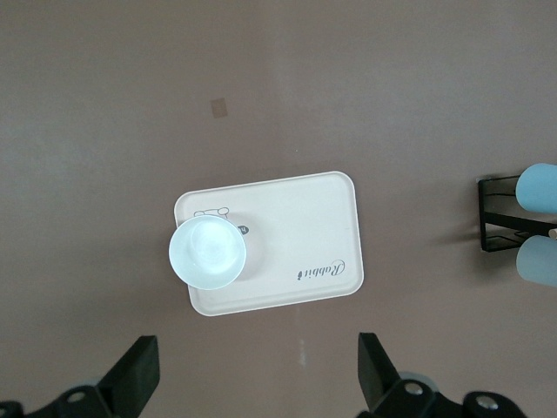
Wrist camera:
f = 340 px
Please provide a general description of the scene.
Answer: A pale rectangular tray with rounded corners rests on a plain brownish-grey surface, with a round white bowl-like container on its left side. At the right edge, two light blue objects are seen beside a black rack-like frame. Dark parts of a gripper appear along the bottom of the view.
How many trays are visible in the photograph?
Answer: There is one tray visible in the photograph.
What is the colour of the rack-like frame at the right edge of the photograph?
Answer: Black.
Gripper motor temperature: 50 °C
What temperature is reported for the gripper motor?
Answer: The reported gripper motor temperature is 50 °C.
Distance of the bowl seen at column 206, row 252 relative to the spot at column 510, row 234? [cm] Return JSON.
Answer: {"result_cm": 54.2}
